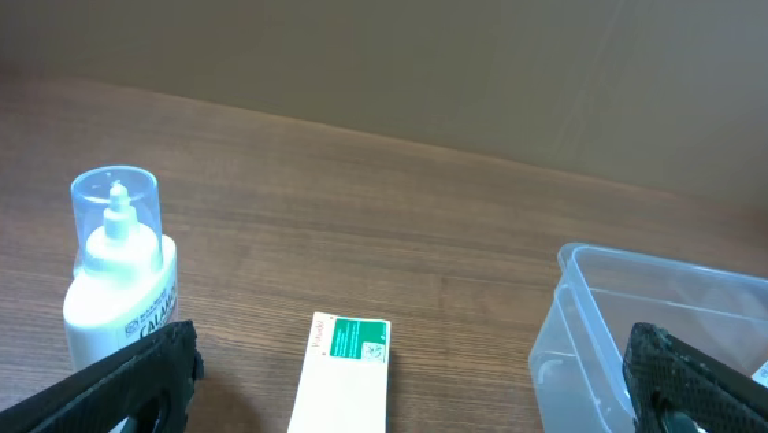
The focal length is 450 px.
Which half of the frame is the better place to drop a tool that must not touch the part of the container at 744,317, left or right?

left

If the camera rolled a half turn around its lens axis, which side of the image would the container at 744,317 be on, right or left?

left

